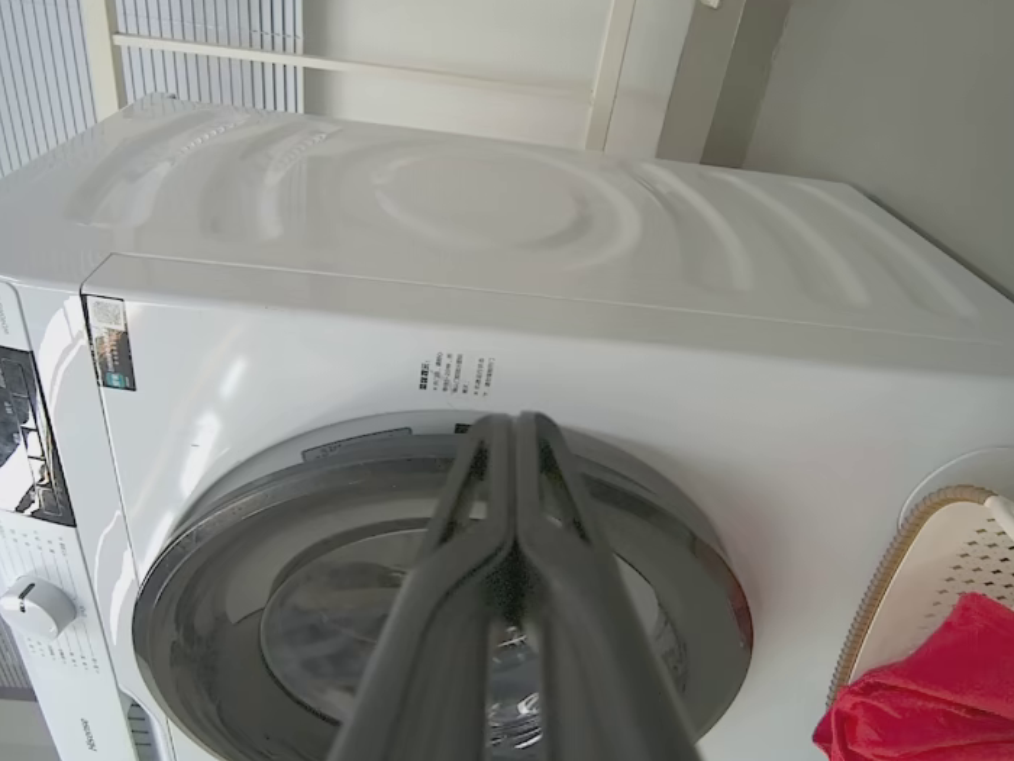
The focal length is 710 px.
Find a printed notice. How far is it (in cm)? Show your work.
Pixel: (457, 373)
Endpoints: (417, 375), (494, 375)
Size in the image = 494 - 417 = 77 px
True size ≈ 5.3 cm
Depth = focal length * true size / size in the image = 710 * 5.3 / 77 = 48.9 cm
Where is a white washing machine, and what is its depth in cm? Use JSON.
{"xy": [225, 310], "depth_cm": 46.6}
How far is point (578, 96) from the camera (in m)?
1.429
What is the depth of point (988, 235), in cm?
67.7
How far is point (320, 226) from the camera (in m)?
0.584
